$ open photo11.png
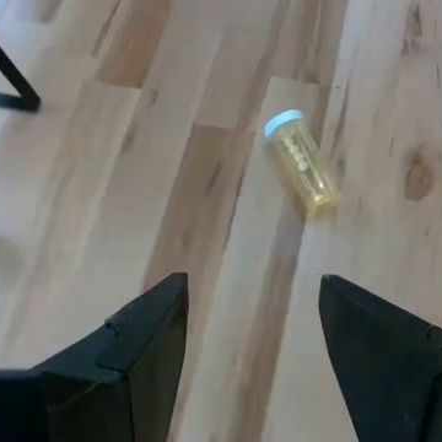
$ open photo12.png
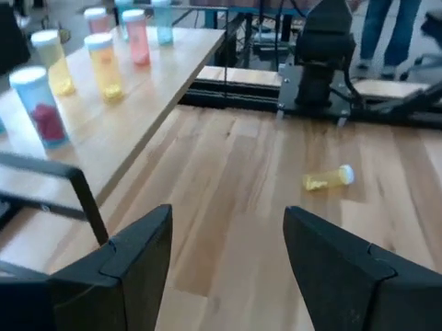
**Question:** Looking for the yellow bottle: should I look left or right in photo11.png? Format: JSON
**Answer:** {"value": "right"}

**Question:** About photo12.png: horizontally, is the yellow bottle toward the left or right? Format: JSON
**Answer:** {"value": "left"}

